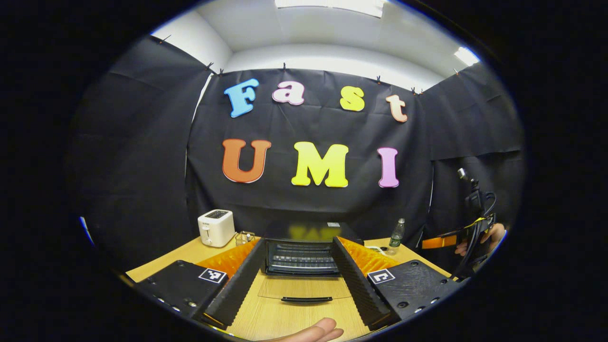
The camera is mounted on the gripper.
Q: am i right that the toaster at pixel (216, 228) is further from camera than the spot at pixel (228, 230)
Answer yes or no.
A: No
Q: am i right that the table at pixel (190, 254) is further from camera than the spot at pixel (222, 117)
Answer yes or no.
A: No
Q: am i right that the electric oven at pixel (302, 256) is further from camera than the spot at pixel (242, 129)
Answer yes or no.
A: No
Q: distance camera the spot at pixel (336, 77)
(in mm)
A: 915
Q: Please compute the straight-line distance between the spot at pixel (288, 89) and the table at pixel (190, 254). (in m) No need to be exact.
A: 1.20
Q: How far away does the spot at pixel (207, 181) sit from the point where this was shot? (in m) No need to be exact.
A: 0.79
